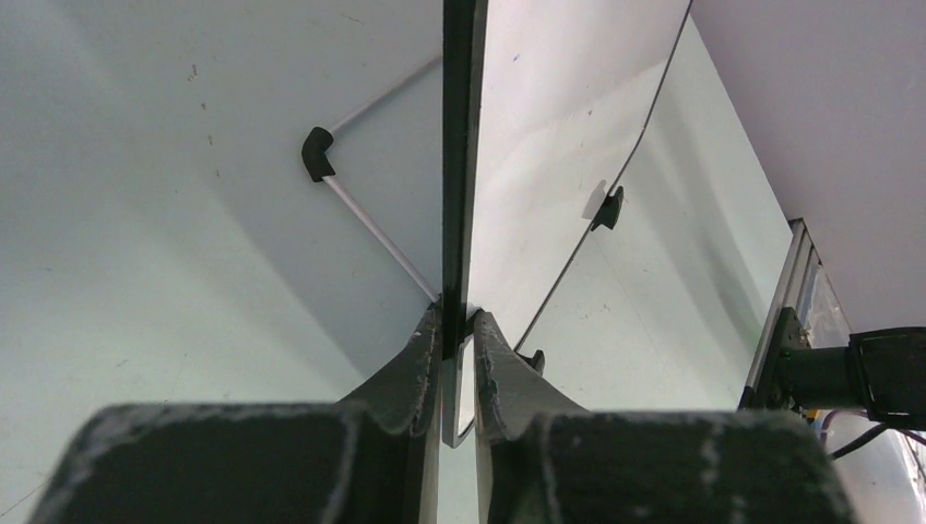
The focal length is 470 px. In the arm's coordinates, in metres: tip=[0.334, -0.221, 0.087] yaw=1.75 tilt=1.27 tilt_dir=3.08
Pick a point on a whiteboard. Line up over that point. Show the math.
Whiteboard: at (577, 54)
Spot straight below the gripper: (349, 351)
Error right in the picture ~ 0.002 m
Error up in the picture ~ 0.070 m
Picture right, in the arm's axes = (cos(yaw), sin(yaw)) = (cos(1.75), sin(1.75)) = (-0.178, 0.984)
Picture up, in the arm's axes = (-sin(yaw), cos(yaw)) = (-0.984, -0.178)
Move = error right * picture right + error up * picture up = 0.002 * (-0.178, 0.984) + 0.070 * (-0.984, -0.178) = (-0.069, -0.010) m
Target = tip + move = (0.334, -0.221) + (-0.069, -0.010) = (0.265, -0.231) m
Length of the move = sqrt((-0.069)**2 + (-0.010)**2) = 0.070 m
Already lined up (within 0.02 m)? 0.070 >= 0.02, so no
